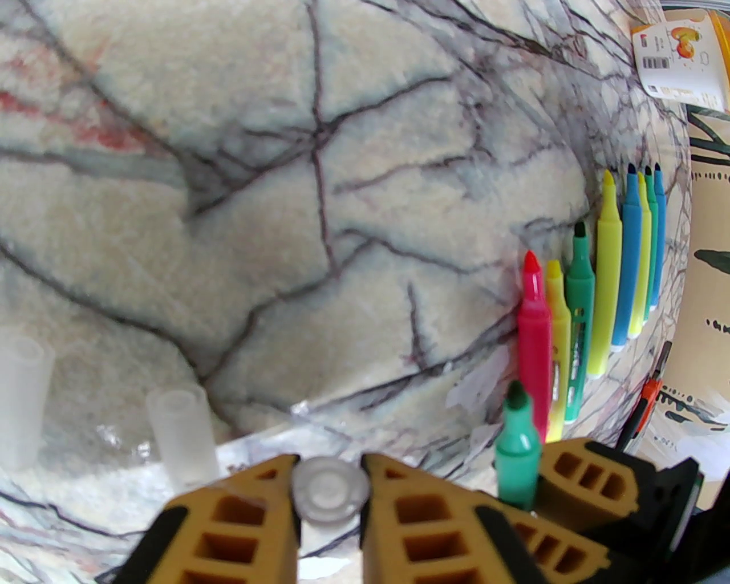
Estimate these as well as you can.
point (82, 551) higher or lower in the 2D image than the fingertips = Lower.
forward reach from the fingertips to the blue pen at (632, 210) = 10.1cm.
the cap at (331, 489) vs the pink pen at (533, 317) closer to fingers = The cap.
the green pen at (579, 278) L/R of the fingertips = Right.
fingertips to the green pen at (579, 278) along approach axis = 6.5cm.
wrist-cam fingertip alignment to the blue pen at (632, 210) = Right 19.2cm; up 4.3cm.
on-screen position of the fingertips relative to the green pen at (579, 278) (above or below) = Below.
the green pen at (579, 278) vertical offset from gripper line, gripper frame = Up 1.7cm.
